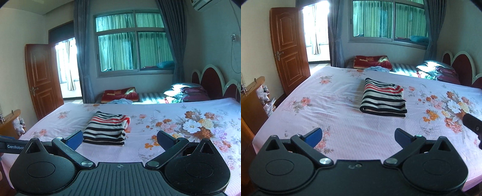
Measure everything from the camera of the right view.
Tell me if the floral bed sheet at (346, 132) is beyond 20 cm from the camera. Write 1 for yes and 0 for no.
1
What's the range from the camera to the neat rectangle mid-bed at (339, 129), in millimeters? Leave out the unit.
446
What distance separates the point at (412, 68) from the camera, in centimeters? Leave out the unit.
188.8
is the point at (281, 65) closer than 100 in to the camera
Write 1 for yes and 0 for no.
1
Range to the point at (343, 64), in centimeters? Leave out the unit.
217.8
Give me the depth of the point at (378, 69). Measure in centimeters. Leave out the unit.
118.6
